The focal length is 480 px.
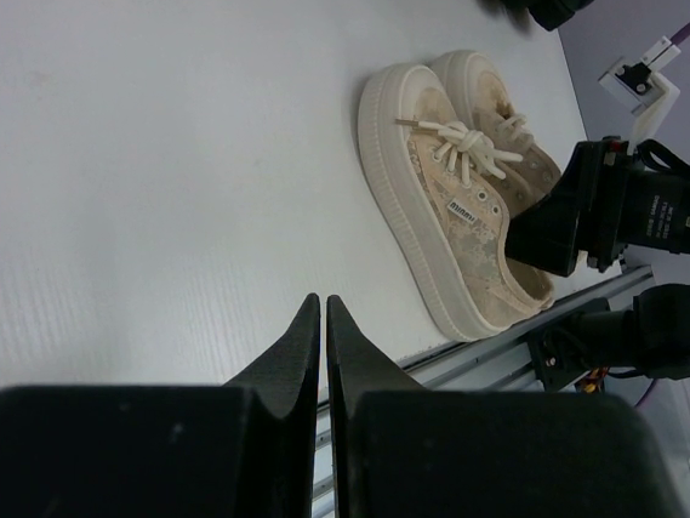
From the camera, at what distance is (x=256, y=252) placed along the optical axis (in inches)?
12.60

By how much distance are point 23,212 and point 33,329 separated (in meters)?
0.06

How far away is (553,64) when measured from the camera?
694 millimetres

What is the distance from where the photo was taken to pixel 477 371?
446 millimetres

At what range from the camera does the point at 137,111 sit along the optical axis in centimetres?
28.5

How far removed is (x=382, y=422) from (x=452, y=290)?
374 mm

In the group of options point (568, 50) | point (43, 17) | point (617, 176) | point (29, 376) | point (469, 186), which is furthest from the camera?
point (568, 50)

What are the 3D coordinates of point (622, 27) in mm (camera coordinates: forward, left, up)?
(737, -430, 359)

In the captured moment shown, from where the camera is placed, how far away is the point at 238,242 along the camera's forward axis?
12.32 inches

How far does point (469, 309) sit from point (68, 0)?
1.166 ft

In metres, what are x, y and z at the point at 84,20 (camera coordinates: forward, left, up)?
(0.274, 0.155, 0.142)

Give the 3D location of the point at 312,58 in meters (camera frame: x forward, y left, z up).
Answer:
(0.386, 0.027, 0.164)

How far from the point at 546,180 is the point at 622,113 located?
0.51 m

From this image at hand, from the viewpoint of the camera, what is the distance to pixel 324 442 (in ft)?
1.07

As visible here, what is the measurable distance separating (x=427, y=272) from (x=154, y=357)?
23.3 centimetres

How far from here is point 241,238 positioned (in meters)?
0.32

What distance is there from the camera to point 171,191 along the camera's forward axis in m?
0.29

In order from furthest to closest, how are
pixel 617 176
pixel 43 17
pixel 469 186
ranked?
1. pixel 469 186
2. pixel 617 176
3. pixel 43 17

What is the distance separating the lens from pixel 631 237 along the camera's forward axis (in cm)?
34.8

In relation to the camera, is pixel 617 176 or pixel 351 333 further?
pixel 617 176

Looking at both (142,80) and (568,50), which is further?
(568,50)

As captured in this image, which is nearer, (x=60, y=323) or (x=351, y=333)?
(x=351, y=333)

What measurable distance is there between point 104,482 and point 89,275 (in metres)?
0.25
